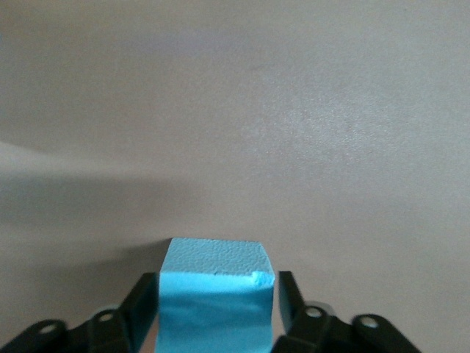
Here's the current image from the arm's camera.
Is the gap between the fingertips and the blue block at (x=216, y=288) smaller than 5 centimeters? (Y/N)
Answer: Y
